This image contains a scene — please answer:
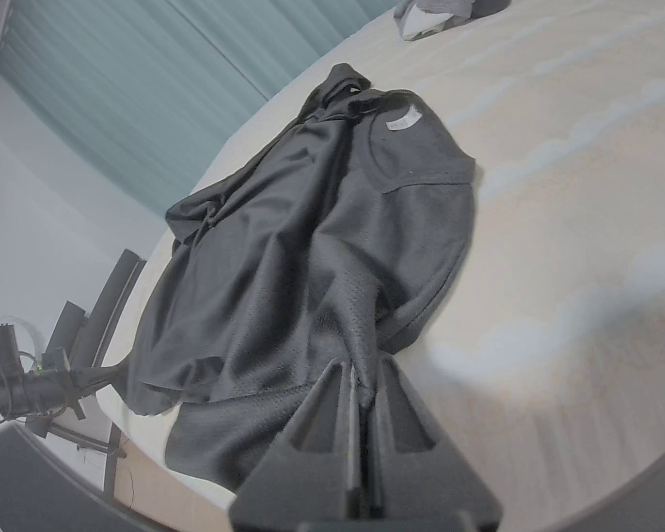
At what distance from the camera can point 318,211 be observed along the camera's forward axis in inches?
6.67

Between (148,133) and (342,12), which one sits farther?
(148,133)

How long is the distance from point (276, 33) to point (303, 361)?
5.378 feet

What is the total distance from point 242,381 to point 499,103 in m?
0.224

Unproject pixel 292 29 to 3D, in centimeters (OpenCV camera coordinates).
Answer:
(-26.0, -128.6, 101.4)

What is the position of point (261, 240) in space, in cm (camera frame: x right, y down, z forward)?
(-5.7, -1.9, 19.8)

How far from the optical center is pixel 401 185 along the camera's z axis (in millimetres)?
130

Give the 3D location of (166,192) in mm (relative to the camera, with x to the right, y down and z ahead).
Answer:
(-1512, -606, 1979)

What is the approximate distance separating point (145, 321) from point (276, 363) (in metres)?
0.277

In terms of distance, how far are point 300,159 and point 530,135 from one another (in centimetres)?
23.3

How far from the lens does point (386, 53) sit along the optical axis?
1.028ft

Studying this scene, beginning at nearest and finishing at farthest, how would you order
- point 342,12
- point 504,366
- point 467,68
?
point 504,366 < point 467,68 < point 342,12

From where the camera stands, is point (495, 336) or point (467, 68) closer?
point (495, 336)

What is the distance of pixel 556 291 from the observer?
0.068 meters

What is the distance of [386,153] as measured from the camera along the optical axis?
16.8cm

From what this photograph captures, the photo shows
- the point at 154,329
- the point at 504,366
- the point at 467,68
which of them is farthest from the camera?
the point at 154,329

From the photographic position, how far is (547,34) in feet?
0.349

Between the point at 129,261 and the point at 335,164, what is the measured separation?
2.445m

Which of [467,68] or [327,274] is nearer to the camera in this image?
[327,274]

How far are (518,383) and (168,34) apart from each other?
197.4 centimetres

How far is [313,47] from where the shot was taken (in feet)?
3.598

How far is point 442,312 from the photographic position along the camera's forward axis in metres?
0.095

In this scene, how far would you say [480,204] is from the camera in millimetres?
103
